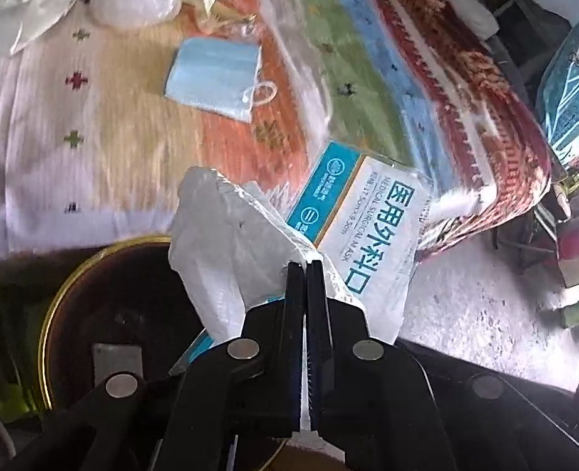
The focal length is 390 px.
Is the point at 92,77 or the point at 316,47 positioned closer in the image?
the point at 92,77

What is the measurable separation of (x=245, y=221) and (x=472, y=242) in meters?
1.682

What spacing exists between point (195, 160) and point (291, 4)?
1.099ft

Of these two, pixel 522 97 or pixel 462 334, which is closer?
pixel 522 97

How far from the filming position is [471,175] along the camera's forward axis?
58.1 cm

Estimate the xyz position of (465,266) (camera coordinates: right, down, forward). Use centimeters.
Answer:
(74.5, 14.8, 151.8)

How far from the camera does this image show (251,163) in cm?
35.5

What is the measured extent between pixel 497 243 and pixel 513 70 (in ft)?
3.599

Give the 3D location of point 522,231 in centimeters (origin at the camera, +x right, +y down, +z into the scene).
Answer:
(120.0, 1.6, 173.2)

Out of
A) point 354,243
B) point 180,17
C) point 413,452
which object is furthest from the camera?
point 180,17

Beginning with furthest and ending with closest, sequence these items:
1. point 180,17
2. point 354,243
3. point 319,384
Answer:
point 180,17 → point 354,243 → point 319,384

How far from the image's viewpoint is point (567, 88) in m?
0.762

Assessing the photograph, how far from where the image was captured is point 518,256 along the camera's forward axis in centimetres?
180.4

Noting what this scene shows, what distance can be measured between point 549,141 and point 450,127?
1.750 feet

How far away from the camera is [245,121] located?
35.9 centimetres

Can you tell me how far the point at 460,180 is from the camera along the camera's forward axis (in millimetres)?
562

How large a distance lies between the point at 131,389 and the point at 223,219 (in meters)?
0.090

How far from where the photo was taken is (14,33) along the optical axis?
221 mm

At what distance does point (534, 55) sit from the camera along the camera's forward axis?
0.825m

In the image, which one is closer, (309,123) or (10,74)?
(10,74)

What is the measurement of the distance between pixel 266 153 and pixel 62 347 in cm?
25.8

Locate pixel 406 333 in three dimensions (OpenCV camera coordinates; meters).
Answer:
(0.381, 0.332, 1.210)

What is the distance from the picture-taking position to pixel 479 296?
1508 mm
